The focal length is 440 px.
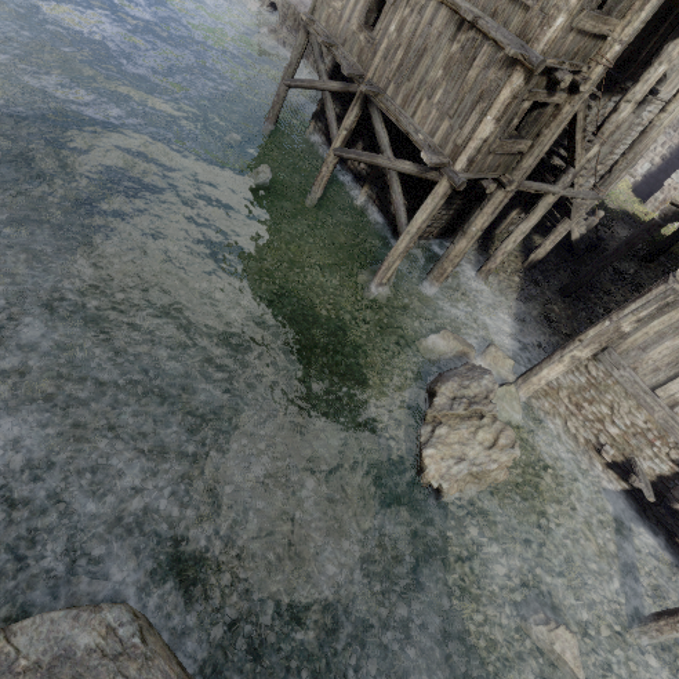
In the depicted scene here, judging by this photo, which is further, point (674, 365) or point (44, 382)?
point (674, 365)

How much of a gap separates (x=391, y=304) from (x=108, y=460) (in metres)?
9.09

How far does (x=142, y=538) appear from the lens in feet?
24.7

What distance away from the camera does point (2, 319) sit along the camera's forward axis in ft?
28.4

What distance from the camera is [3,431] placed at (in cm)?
750

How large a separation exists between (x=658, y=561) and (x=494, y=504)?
411 cm

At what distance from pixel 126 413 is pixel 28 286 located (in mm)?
3910

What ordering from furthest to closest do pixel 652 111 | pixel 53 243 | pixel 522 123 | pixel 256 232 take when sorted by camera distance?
pixel 652 111, pixel 256 232, pixel 522 123, pixel 53 243

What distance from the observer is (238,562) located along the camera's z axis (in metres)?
7.95

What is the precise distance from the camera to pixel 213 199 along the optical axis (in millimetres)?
14206

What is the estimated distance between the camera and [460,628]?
8.86 m

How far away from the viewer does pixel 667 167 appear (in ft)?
76.4

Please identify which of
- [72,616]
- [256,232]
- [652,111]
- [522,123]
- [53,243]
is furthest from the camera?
[652,111]

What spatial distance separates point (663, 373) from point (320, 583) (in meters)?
8.75

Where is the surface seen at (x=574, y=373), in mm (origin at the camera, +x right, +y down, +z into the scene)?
(6050, 813, 12114)

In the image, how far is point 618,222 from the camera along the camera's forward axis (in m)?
20.3

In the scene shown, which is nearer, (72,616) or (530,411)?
(72,616)

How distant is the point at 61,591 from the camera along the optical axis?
21.3 feet

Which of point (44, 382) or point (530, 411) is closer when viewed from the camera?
point (44, 382)

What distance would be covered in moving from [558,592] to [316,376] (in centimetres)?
681

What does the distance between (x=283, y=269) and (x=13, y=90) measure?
11180 mm

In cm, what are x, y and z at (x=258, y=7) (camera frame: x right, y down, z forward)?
(-549, -2252, 2785)

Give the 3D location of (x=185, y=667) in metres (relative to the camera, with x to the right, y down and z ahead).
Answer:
(-2.25, 4.70, 6.62)
